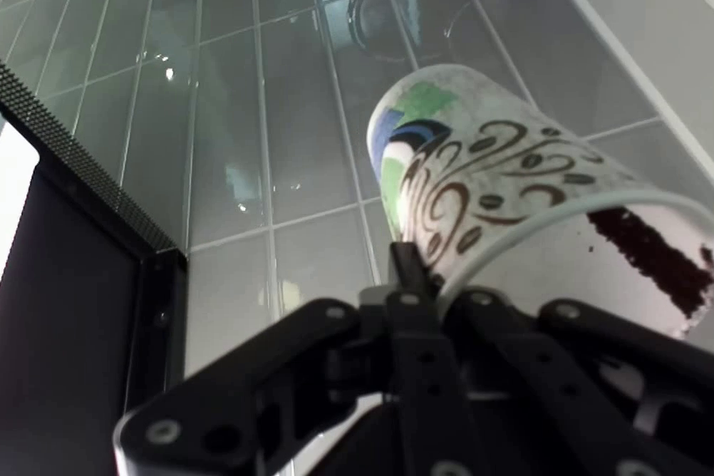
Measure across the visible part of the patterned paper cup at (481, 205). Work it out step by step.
Physical size: about 12.1 cm
Edge pixels: (368, 138), (687, 329)
Size in the image = sqrt((687 - 368)^2 + (329 - 138)^2) = 372 px
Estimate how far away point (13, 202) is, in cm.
35.8
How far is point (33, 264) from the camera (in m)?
0.394
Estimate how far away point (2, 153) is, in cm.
35.6
